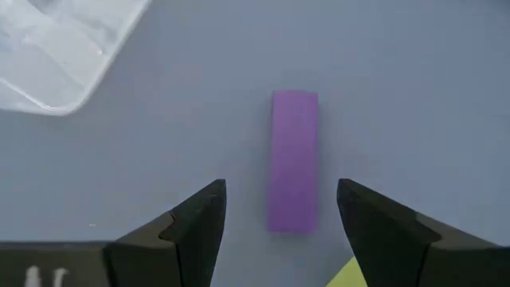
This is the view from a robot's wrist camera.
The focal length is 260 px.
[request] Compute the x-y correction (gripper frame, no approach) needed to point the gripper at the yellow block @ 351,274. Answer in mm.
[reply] You'd move 41mm to the right and 58mm down.
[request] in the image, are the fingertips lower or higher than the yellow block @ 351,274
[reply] In the image, the fingertips appear higher than the yellow block @ 351,274.
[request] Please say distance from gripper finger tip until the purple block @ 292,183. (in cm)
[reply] Roughly 2.6cm.
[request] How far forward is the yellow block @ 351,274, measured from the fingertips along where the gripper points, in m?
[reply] The yellow block @ 351,274 is 0.009m ahead.
